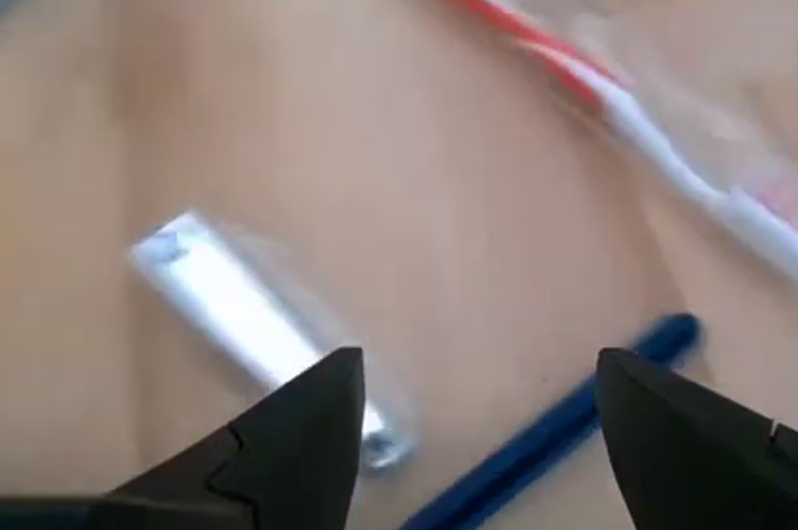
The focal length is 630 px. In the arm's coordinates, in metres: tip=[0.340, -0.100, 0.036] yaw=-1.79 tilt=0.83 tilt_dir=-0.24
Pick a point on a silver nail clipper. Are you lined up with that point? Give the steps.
Silver nail clipper: pixel (254, 321)
Where the gripper would land if lowered straight down: (468, 437)
Gap right in the picture ≈ -0.050 m
Gap up in the picture ≈ 0.023 m
Picture right, in the arm's axes = (cos(yaw), sin(yaw)) = (cos(-1.79), sin(-1.79)) = (-0.217, -0.976)
Picture up, in the arm's axes = (-sin(yaw), cos(yaw)) = (0.976, -0.217)
Move = gap right * picture right + gap up * picture up = -0.050 * (-0.217, -0.976) + 0.023 * (0.976, -0.217) = (0.033, 0.044) m
Target = tip + move = (0.340, -0.100) + (0.033, 0.044) = (0.373, -0.056) m
Distance to move = sqrt(0.033^2 + 0.044^2) = 0.055 m
Lined up (within 0.02 m)? 0.055 >= 0.02, so no
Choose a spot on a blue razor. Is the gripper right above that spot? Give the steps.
Blue razor: pixel (529, 475)
Where the gripper would land if lowered straight down: (468, 437)
Gap right in the picture ≈ 0.013 m
Gap up in the picture ≈ -0.009 m
Picture right, in the arm's axes = (cos(yaw), sin(yaw)) = (cos(-1.79), sin(-1.79)) = (-0.217, -0.976)
Picture up, in the arm's axes = (-sin(yaw), cos(yaw)) = (0.976, -0.217)
Move = gap right * picture right + gap up * picture up = 0.013 * (-0.217, -0.976) + (-0.009) * (0.976, -0.217) = (-0.012, -0.011) m
Target = tip + move = (0.340, -0.100) + (-0.012, -0.011) = (0.328, -0.111) m
Distance to move = sqrt((-0.012)^2 + (-0.011)^2) = 0.016 m
Lined up (within 0.02 m)? 0.016 < 0.02, so yes
